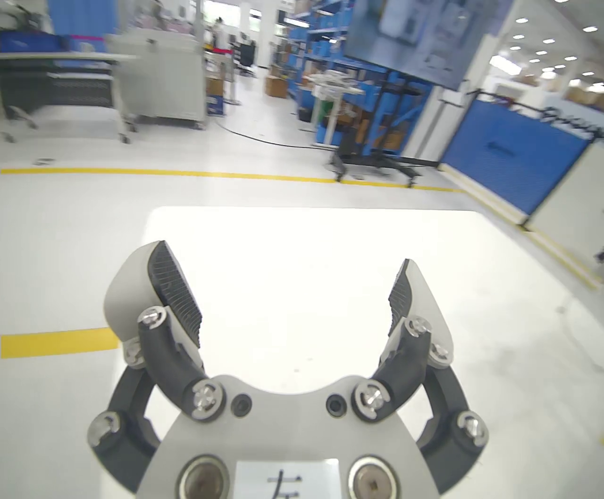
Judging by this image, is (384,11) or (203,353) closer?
(203,353)

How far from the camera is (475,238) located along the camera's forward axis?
62.9cm

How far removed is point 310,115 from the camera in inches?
156.12

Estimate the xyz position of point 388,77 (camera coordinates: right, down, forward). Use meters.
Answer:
(0.902, -1.648, 2.072)

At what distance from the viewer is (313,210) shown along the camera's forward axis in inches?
21.60

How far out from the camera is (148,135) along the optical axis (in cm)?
237.5

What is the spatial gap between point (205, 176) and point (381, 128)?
229.8cm

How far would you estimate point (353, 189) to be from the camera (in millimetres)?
2383

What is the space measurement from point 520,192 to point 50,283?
423.0cm

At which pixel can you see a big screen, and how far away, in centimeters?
[415,38], 185.7 centimeters

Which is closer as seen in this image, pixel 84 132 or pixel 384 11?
pixel 384 11

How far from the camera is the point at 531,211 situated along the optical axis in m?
2.411

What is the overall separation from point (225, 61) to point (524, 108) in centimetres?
441.4

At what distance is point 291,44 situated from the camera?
532.6 cm

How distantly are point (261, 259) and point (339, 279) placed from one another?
14.5cm

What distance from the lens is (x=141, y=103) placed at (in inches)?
97.62

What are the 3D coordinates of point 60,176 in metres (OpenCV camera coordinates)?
(-1.806, -0.570, 1.617)
